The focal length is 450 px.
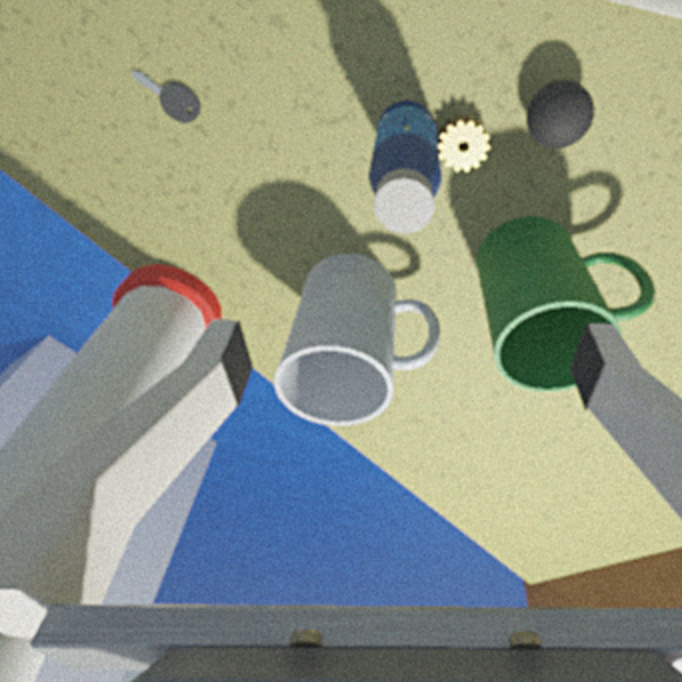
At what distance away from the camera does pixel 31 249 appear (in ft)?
4.952

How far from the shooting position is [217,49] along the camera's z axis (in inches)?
11.31

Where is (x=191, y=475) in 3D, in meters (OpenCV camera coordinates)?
(-0.549, 0.497, 1.981)

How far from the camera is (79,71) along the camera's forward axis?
0.313m

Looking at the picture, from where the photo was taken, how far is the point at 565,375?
12.35 inches

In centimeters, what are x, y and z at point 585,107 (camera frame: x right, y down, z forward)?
(15.1, -14.4, 23.9)

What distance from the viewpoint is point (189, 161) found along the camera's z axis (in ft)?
1.136

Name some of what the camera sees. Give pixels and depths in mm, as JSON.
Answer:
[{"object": "bottle", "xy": [405, 167], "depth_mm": 220}, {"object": "key", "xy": [173, 99], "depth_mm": 312}, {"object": "ball", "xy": [561, 115], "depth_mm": 242}, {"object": "mug", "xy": [349, 323], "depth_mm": 321}, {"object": "gear", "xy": [465, 151], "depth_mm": 293}]

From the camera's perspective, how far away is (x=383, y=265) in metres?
0.387

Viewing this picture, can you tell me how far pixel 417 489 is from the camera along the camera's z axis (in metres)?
0.634

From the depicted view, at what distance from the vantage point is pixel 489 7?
0.242 m
